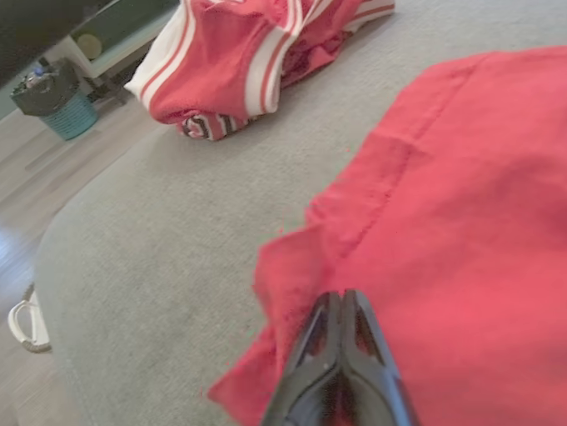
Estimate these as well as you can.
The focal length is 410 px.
Between the spot at pixel [452, 301] and the spot at pixel [159, 378], the lens is nearest to the spot at pixel [452, 301].
Between the spot at pixel [402, 196] and the spot at pixel [280, 185], the lens is nearest to the spot at pixel [402, 196].
Between the spot at pixel [236, 38] and the spot at pixel [310, 158], the lens is nearest to the spot at pixel [310, 158].
The real-world distance between the spot at pixel [310, 158] and the spot at pixel [93, 158] is approximately 155 centimeters.
The estimated depth of the spot at pixel [93, 158] from the camera is 162 centimeters.
